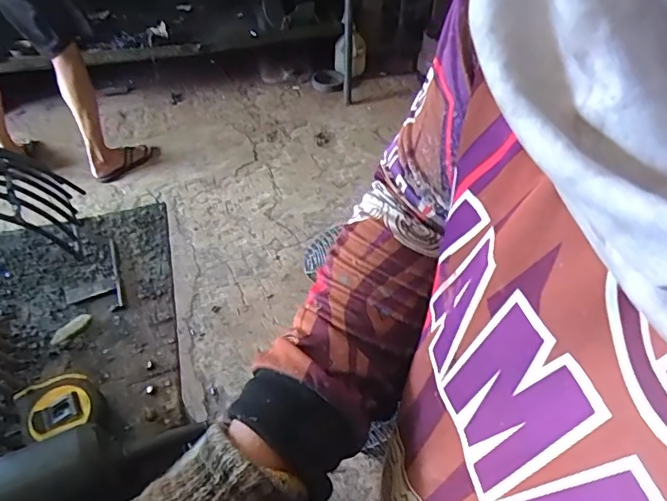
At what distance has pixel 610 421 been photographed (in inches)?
7.28

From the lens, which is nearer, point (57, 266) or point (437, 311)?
point (437, 311)

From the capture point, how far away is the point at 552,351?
20.8 centimetres

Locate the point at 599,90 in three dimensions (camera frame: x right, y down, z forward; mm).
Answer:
(80, -48, 154)

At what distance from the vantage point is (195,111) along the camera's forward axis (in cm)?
222.3

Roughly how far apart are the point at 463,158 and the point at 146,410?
296 mm

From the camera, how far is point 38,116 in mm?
2172

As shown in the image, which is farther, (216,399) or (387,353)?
(216,399)

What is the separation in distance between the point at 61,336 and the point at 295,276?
4.120 ft

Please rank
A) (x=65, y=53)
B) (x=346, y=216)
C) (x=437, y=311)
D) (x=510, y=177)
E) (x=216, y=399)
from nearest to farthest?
(x=510, y=177) → (x=437, y=311) → (x=216, y=399) → (x=65, y=53) → (x=346, y=216)

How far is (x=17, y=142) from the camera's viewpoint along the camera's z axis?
200.6cm

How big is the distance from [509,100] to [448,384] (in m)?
0.155

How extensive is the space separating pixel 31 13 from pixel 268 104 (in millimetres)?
1040

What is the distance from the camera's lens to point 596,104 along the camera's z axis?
154mm

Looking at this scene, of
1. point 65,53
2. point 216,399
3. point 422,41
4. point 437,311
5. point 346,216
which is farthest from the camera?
point 422,41

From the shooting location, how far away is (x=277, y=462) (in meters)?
0.272

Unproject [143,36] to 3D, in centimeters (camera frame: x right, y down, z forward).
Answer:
(-78.7, -88.8, 212.8)

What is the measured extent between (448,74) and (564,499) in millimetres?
204

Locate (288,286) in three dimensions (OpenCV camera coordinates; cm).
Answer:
(-14.4, 11.7, 165.3)

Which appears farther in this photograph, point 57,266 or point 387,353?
point 57,266

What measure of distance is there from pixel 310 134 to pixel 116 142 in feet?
2.543

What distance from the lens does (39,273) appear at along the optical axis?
1.567ft

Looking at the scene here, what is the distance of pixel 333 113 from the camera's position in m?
2.311
